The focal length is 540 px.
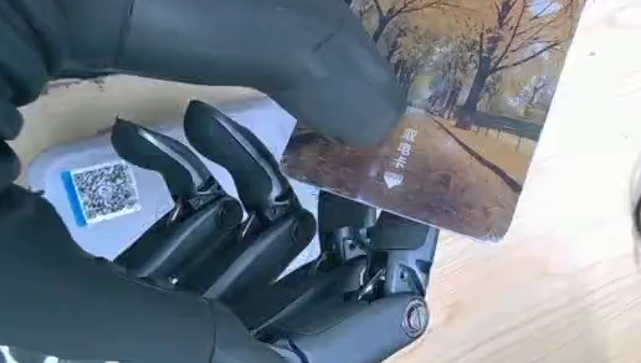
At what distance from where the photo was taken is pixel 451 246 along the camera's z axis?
0.326 m

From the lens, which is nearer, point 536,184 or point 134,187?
point 134,187

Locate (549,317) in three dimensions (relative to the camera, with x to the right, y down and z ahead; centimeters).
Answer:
(16.3, 9.7, 36.3)

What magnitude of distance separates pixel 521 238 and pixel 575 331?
9.4cm

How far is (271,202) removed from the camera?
15.5 cm

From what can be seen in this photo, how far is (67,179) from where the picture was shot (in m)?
0.232

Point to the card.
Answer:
(454,71)

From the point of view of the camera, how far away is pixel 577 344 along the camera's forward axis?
376 millimetres

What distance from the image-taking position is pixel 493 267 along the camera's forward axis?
13.41 inches

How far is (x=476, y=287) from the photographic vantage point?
1.100 ft

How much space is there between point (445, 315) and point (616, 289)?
0.163 meters

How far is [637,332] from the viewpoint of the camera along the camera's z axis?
0.403 meters

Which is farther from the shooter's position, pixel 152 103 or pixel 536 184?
pixel 536 184

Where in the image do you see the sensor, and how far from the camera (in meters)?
(107,189), 0.238 meters

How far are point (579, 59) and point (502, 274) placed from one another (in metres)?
0.159

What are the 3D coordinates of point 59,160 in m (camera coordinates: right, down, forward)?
(-0.104, -0.008, 0.230)

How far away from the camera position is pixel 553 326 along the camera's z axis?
365mm

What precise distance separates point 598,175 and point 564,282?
0.082 meters
